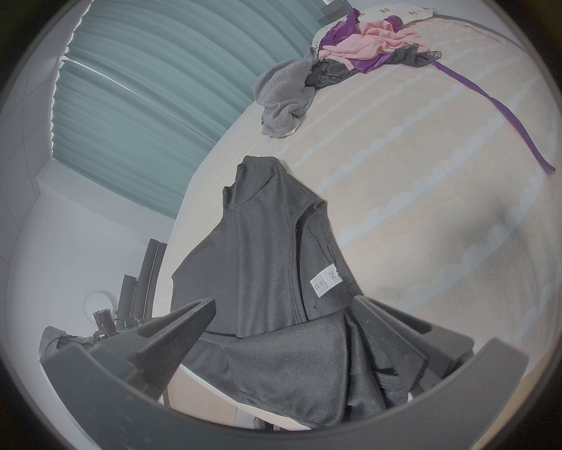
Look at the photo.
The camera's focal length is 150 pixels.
the surface at column 351, row 95 camera distance:
0.218 m
the surface at column 349, row 301 camera distance:
0.117 m
the surface at column 294, row 300 camera distance:
0.151 m
the surface at column 205, row 128 camera distance:
1.314 m
the surface at column 168, row 109 camera distance:
1.042 m
the surface at column 239, row 348 camera distance:
0.147 m
the surface at column 386, row 134 z-depth:
0.148 m
the surface at column 351, row 95 ↔ the surface at column 239, row 348 distance:
0.440 m
